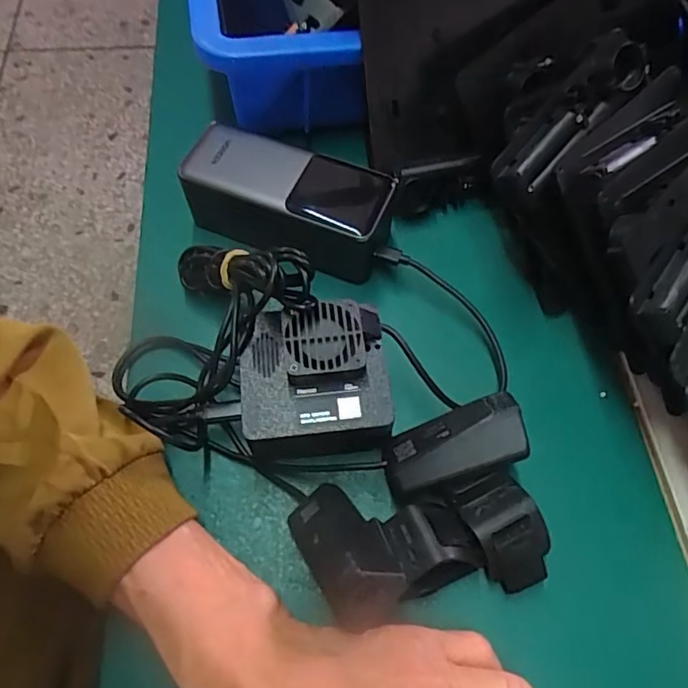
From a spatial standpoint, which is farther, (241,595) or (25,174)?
(25,174)

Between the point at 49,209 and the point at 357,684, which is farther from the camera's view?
the point at 49,209

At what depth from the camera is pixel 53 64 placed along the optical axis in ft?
5.378

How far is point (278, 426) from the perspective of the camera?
26.7 cm

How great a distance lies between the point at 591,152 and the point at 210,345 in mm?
237

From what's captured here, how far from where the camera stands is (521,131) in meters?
0.291

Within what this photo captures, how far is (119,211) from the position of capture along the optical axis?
4.440ft

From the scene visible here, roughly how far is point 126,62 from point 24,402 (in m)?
1.679

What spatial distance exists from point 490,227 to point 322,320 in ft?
0.531

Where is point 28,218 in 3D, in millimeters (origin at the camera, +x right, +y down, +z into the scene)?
(-778, -309, 1352)

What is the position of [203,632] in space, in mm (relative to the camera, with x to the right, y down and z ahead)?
(-58, 119, 226)

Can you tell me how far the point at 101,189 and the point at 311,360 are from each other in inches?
52.95

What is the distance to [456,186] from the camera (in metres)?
0.377

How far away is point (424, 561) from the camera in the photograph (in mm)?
253

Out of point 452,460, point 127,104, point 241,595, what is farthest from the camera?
point 127,104

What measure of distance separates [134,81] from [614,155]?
1.624 m

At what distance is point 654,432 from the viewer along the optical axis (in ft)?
1.033

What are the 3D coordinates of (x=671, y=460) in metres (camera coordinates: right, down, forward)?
(0.185, 0.066, 0.308)

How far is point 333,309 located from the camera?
0.931 feet

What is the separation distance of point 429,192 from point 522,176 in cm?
10.4

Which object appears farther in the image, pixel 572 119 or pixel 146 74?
pixel 146 74

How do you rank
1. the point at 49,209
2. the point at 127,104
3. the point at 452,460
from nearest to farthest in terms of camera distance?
the point at 452,460 < the point at 49,209 < the point at 127,104

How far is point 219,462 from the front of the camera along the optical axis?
0.304 metres
